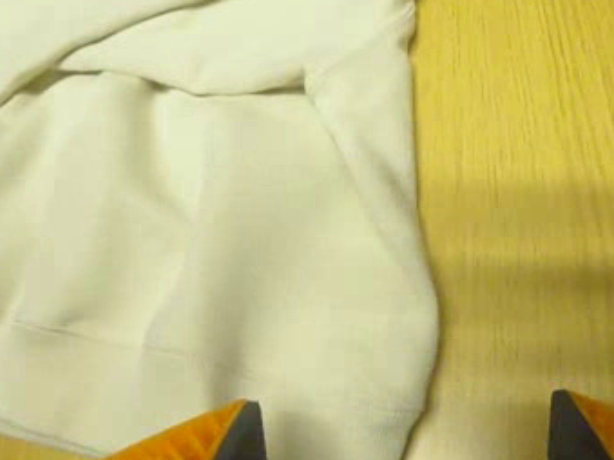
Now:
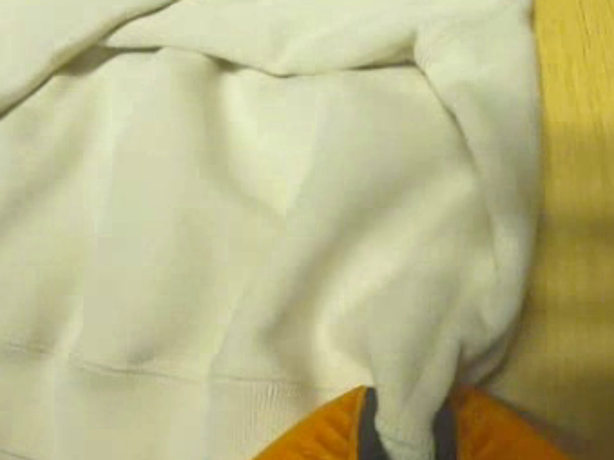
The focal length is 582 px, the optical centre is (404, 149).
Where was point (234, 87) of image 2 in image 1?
[160, 105]
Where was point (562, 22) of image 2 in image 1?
[438, 46]
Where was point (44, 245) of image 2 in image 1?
[3, 234]
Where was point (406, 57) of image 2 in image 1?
[299, 84]
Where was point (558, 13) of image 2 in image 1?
[436, 38]
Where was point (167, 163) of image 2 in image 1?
[103, 167]
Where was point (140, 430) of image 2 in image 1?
[71, 381]
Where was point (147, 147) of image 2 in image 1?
[88, 154]
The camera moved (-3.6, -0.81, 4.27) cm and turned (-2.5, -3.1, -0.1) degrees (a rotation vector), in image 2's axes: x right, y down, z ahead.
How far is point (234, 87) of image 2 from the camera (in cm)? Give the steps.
Same point in image 1: (160, 105)
Lens distortion: too large to triangulate
Depth by eye ≈ 24.1 cm
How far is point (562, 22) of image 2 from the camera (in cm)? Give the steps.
Same point in image 1: (438, 46)
Lens distortion: too large to triangulate
Depth by eye ≈ 24.4 cm
